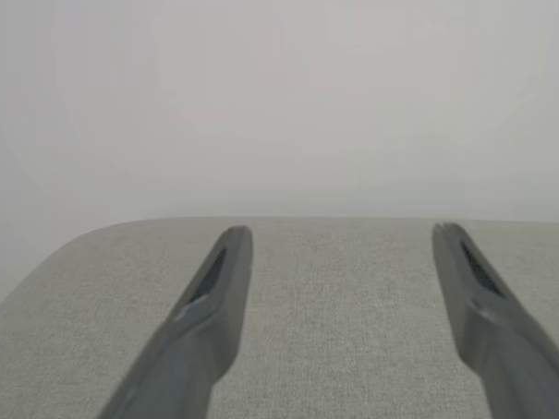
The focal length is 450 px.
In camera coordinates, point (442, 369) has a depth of 27.9 centimetres.
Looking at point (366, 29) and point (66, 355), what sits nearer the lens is point (66, 355).
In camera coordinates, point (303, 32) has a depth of 48.4 centimetres.
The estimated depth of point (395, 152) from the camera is 54.7 centimetres.
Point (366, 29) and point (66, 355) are 40.6 centimetres apart.
